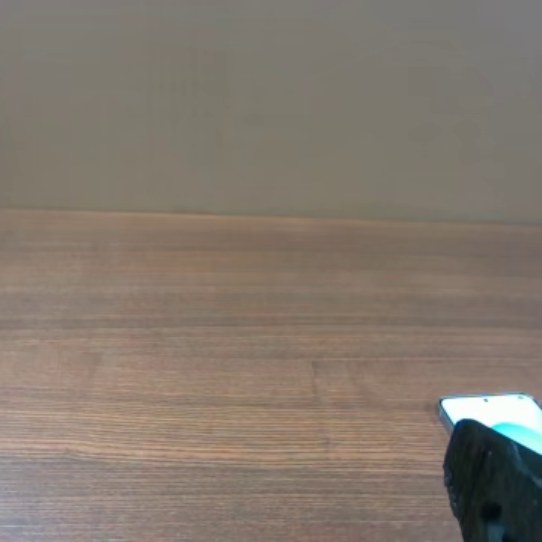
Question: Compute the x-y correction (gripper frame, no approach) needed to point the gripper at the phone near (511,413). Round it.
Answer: Move the gripper 20 centimeters right and 16 centimeters down.

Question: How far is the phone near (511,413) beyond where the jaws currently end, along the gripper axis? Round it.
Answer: 18 centimeters in the pointing direction.

